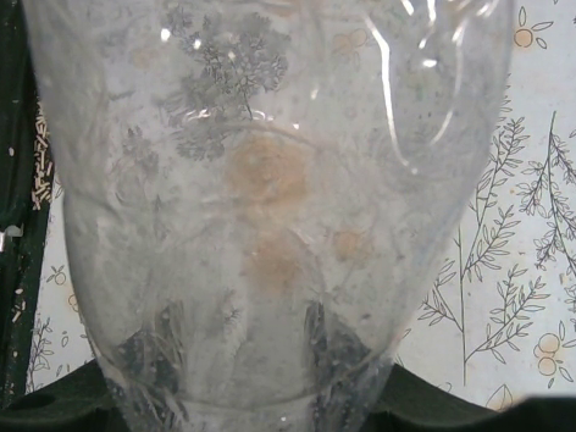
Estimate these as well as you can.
Depth estimate for the surface at (493, 170), please. Reply in plain English.
0.241 m.
What's the depth to the surface at (544, 99)? Reply in plain English.
Depth: 0.248 m.
Guess how far the surface at (239, 241) is from the lens. Reply in plain English.
Roughly 0.227 m.
Which has the larger distance to the camera, the surface at (37, 410) or the surface at (161, 147)? Reply in plain English.
The surface at (161, 147) is further away.
Measure how far the surface at (544, 99) and the surface at (493, 170) are from each other. Reply in plain English.
Straight line: 0.045 m.
Give me the range from the camera to the surface at (156, 56). Reply in plain English.
0.248 m.
What is the depth value of the surface at (239, 252)? Reply in plain English.
Close to 0.226 m.
